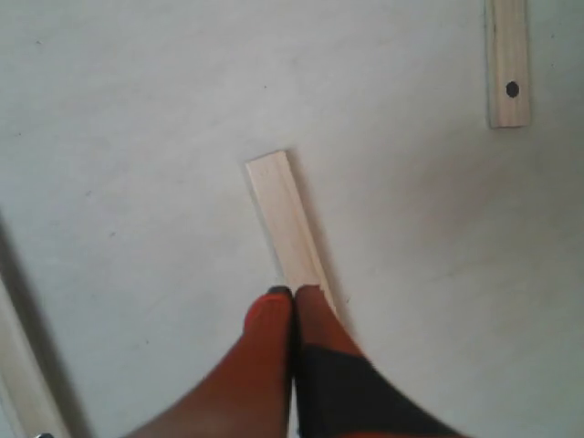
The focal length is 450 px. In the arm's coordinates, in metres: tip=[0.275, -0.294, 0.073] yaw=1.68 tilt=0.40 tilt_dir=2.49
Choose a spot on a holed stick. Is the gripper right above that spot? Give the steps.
Holed stick: at (507, 55)
Going straight down, the gripper lands at: (244, 260)
Gap right in the picture ~ 0.123 m
Gap up in the picture ~ 0.092 m
Picture right, in the arm's axes = (cos(yaw), sin(yaw)) = (cos(1.68), sin(1.68)) = (-0.109, 0.994)
Picture up, in the arm's axes = (-sin(yaw), cos(yaw)) = (-0.994, -0.109)
Move = gap right * picture right + gap up * picture up = 0.123 * (-0.109, 0.994) + 0.092 * (-0.994, -0.109) = (-0.105, 0.112) m
New position = tip + move = (0.275, -0.294) + (-0.105, 0.112) = (0.170, -0.182) m
Length of the move = sqrt((-0.105)**2 + 0.112**2) = 0.154 m
Lined up (within 0.02 m)? 0.154 >= 0.02, so no
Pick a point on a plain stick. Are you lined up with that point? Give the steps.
Plain stick: at (285, 213)
Going straight down, the gripper lands at: (244, 260)
Gap right in the picture ~ 0.017 m
Gap up in the picture ~ 0.020 m
Picture right, in the arm's axes = (cos(yaw), sin(yaw)) = (cos(1.68), sin(1.68)) = (-0.109, 0.994)
Picture up, in the arm's axes = (-sin(yaw), cos(yaw)) = (-0.994, -0.109)
Move = gap right * picture right + gap up * picture up = 0.017 * (-0.109, 0.994) + 0.020 * (-0.994, -0.109) = (-0.022, 0.015) m
New position = tip + move = (0.275, -0.294) + (-0.022, 0.015) = (0.253, -0.279) m
Length of the move = sqrt((-0.022)**2 + 0.015**2) = 0.027 m
Lined up (within 0.02 m)? 0.027 >= 0.02, so no
